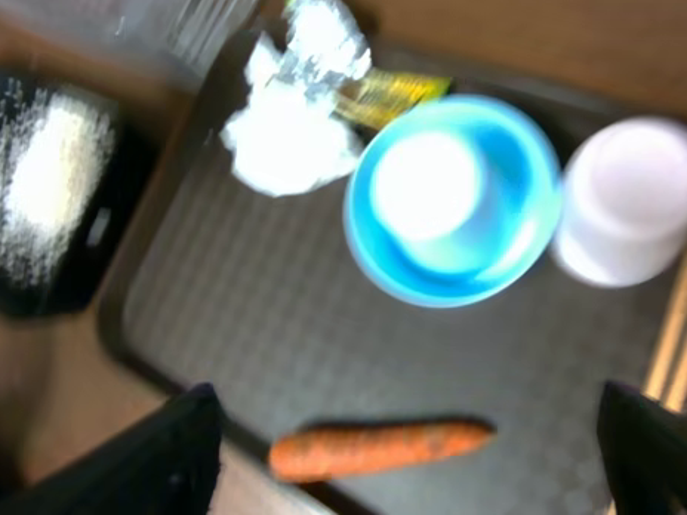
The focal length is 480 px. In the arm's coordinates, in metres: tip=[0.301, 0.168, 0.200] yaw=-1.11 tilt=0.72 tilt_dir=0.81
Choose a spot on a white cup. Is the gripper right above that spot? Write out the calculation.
White cup: at (641, 169)
Where the gripper would land: (500, 384)
Offset right in the image ≈ 0.074 m
Offset up in the image ≈ 0.095 m
Image right, in the arm's axes = (cos(yaw), sin(yaw)) = (cos(-1.11), sin(-1.11)) = (0.445, -0.896)
Image up, in the arm's axes = (-sin(yaw), cos(yaw)) = (0.896, 0.445)
Move = offset right × image right + offset up × image up = 0.074 × (0.445, -0.896) + 0.095 × (0.896, 0.445) = (0.118, -0.024) m
Goal = tip + move = (0.301, 0.168) + (0.118, -0.024) = (0.419, 0.144) m
Length of the move = √(0.118² + (-0.024)²) = 0.120 m
Lined up (within 0.02 m)? 0.120 ≥ 0.02, so no
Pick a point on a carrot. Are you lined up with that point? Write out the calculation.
Carrot: at (324, 453)
Where the gripper would land: (500, 384)
Offset right in the image ≈ -0.100 m
Offset up in the image ≈ -0.040 m
Image right, in the arm's axes = (cos(yaw), sin(yaw)) = (cos(-1.11), sin(-1.11)) = (0.445, -0.896)
Image up, in the arm's axes = (-sin(yaw), cos(yaw)) = (0.896, 0.445)
Move = offset right × image right + offset up × image up = -0.100 × (0.445, -0.896) + (-0.040) × (0.896, 0.445) = (-0.080, 0.072) m
Goal = tip + move = (0.301, 0.168) + (-0.080, 0.072) = (0.221, 0.240) m
Length of the move = √((-0.080)² + 0.072²) = 0.108 m
Lined up (within 0.02 m)? 0.108 ≥ 0.02, so no
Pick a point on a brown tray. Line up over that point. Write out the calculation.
Brown tray: at (243, 307)
Where the gripper would land: (500, 384)
Offset right in the image ≈ -0.179 m
Offset up in the image ≈ 0.052 m
Image right, in the arm's axes = (cos(yaw), sin(yaw)) = (cos(-1.11), sin(-1.11)) = (0.445, -0.896)
Image up, in the arm's axes = (-sin(yaw), cos(yaw)) = (0.896, 0.445)
Move = offset right × image right + offset up × image up = -0.179 × (0.445, -0.896) + 0.052 × (0.896, 0.445) = (-0.033, 0.184) m
Goal = tip + move = (0.301, 0.168) + (-0.033, 0.184) = (0.268, 0.352) m
Length of the move = √((-0.033)² + 0.184²) = 0.187 m
Lined up before moving (within 0.02 m)? 0.187 ≥ 0.02, so no
